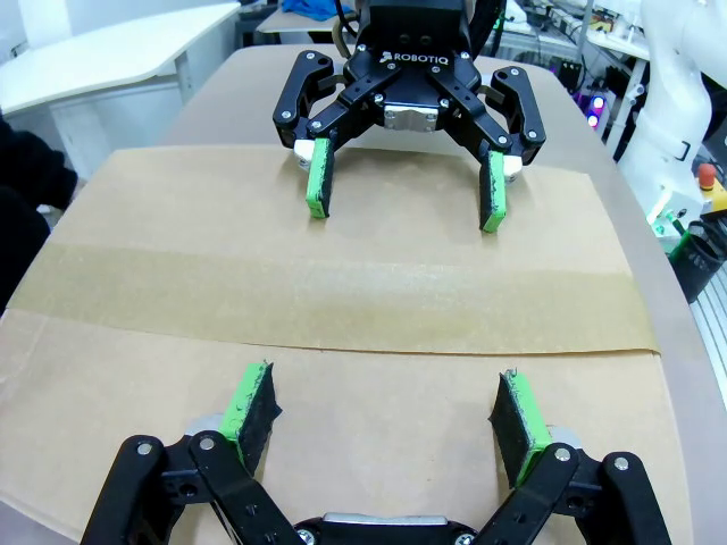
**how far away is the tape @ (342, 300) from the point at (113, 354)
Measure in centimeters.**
10.6 centimeters

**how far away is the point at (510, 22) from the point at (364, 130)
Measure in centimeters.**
141.8 centimeters

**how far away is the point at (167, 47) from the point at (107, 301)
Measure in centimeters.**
84.2 centimeters

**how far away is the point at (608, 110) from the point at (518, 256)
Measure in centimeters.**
198.4 centimeters

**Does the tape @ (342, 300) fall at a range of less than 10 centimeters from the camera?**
no

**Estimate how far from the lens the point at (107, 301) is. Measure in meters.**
0.174 meters

